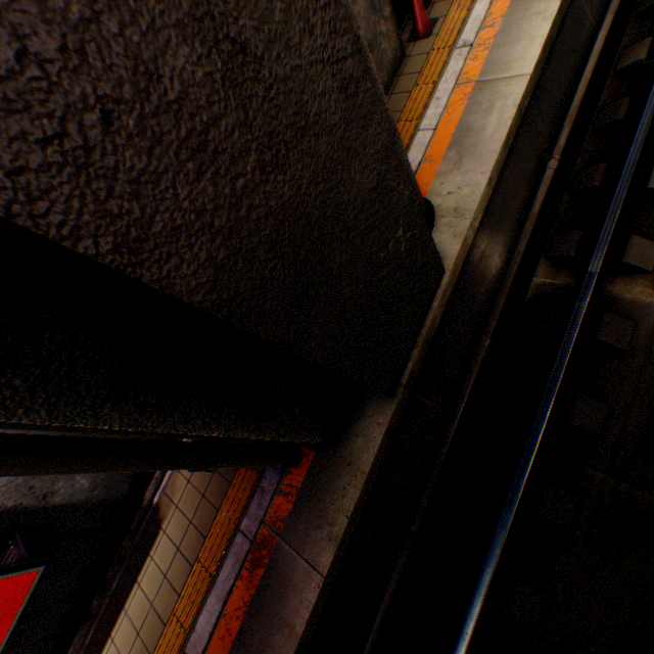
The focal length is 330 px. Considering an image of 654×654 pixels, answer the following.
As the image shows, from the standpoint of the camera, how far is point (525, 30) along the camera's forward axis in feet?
13.6

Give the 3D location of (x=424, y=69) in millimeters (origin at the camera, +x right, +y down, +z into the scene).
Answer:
(1413, -3721, 4734)

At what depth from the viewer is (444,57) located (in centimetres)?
462

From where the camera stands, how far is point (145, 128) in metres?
1.01

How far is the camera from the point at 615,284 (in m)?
3.85

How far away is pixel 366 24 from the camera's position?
4.20m

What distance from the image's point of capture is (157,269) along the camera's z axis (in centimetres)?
116

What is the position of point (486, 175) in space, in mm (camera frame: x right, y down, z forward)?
(1832, -1738, 3746)

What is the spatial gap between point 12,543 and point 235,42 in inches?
194

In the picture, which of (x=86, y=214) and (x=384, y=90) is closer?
(x=86, y=214)

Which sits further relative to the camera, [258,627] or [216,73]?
[258,627]

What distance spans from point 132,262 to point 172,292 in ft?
0.58

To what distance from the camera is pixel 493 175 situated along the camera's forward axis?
3.86 metres

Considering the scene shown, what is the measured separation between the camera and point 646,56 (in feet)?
14.5

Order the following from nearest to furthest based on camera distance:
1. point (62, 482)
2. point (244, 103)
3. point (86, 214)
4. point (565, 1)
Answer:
point (86, 214)
point (244, 103)
point (62, 482)
point (565, 1)

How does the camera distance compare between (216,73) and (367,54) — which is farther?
(367,54)

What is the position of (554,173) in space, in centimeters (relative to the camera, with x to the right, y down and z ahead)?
(334, -226, 480)

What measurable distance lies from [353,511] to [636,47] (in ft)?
23.3

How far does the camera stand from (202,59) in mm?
1088

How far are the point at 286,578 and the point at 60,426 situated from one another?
8.59 feet

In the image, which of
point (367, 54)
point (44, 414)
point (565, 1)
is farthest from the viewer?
point (565, 1)

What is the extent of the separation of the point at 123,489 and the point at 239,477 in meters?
1.66

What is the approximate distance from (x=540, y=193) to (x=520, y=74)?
1435 mm
